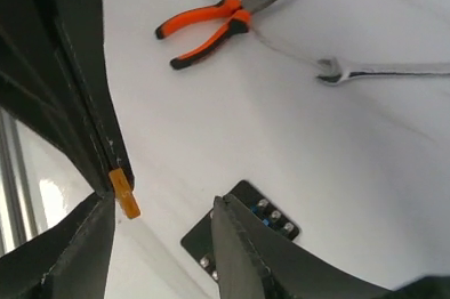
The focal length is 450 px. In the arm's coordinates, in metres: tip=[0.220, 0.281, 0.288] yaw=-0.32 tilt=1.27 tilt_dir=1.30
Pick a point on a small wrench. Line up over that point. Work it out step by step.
Small wrench: at (336, 70)
Where the gripper would land: (215, 284)
Error right in the picture ≈ 0.127 m
Error up in the picture ≈ 0.197 m
Picture right, in the arm's axes = (cos(yaw), sin(yaw)) = (cos(-0.32), sin(-0.32)) = (0.949, -0.315)
Picture up, in the arm's axes = (-sin(yaw), cos(yaw)) = (0.315, 0.949)
Move = error right × picture right + error up × picture up = 0.127 × (0.949, -0.315) + 0.197 × (0.315, 0.949) = (0.183, 0.147) m
Goal = tip + move = (0.220, 0.281) + (0.183, 0.147) = (0.403, 0.428) m
Distance to move = √(0.183² + 0.147²) = 0.235 m
Already lined up (within 0.02 m)? 0.235 ≥ 0.02, so no
